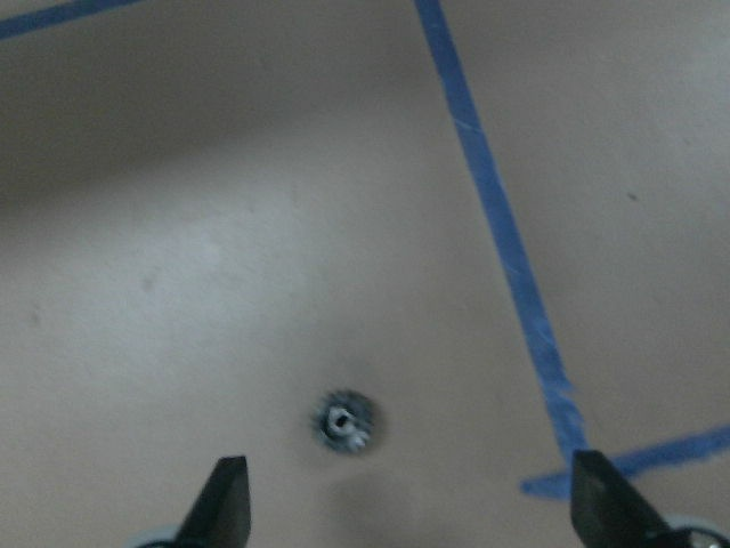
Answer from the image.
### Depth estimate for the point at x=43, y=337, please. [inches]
Approx. 8.0 inches

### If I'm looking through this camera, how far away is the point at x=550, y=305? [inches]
Approx. 7.6 inches

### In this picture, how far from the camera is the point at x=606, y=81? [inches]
Approx. 8.3 inches

